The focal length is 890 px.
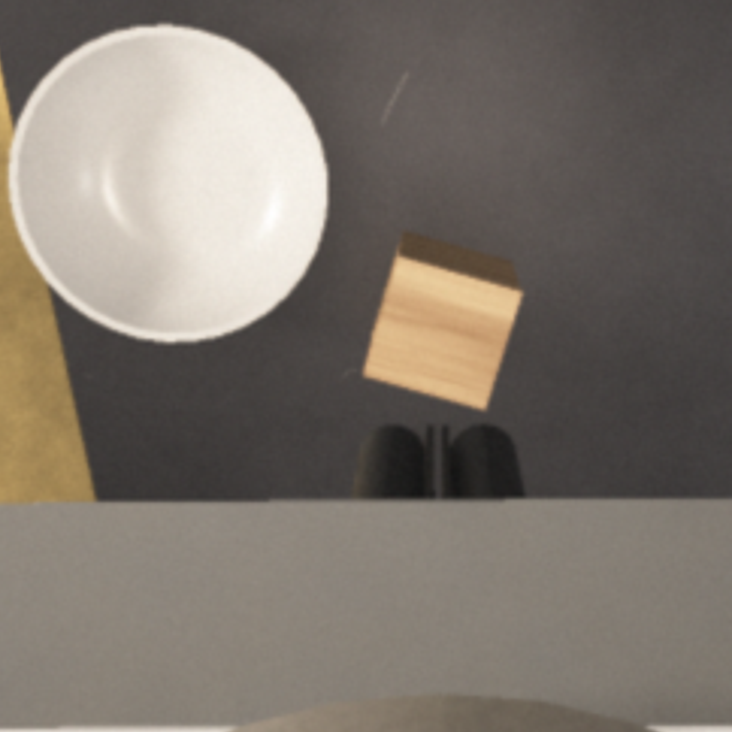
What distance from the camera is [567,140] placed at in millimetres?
330

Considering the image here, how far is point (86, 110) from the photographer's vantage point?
1.076ft

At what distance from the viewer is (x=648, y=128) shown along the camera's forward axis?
32.5 cm

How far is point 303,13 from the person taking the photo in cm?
32.0

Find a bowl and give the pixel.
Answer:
(167, 183)

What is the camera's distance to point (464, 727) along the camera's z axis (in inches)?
1.99

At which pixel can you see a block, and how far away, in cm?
(443,319), 31.2 cm

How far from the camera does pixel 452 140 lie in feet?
1.093

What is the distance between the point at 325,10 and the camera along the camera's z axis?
319mm
